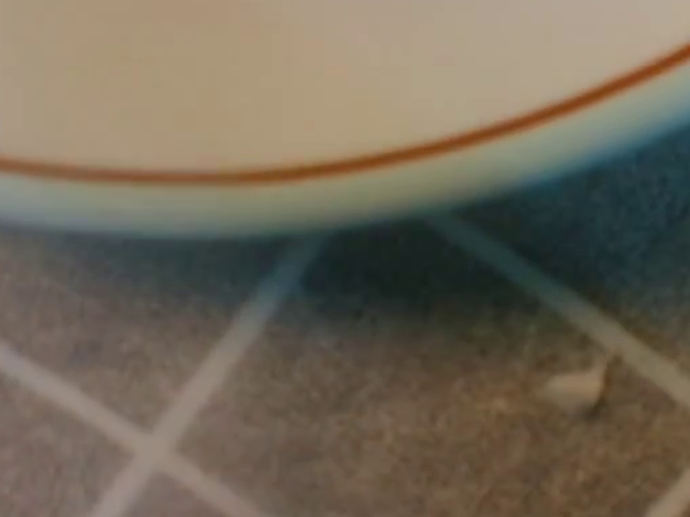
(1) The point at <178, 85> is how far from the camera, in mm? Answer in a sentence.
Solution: Relative to the camera, the point at <178, 85> sits at a depth of 106mm.
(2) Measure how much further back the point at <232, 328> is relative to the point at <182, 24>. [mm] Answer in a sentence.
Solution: The front-to-back separation from the point at <182, 24> back to the point at <232, 328> is 21mm.
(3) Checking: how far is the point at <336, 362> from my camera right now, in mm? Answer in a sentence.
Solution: From where the picture was taken, the point at <336, 362> is about 126mm away.
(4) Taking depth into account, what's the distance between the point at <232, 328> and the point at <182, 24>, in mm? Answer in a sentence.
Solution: Going straight from the point at <232, 328> to the point at <182, 24> covers 34mm.
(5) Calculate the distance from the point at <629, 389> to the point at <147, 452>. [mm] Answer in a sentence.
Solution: In the real scene, the point at <629, 389> and the point at <147, 452> are separated by 51mm, point to point.
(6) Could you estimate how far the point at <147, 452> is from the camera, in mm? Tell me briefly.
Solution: The point at <147, 452> sits 131mm from the camera.
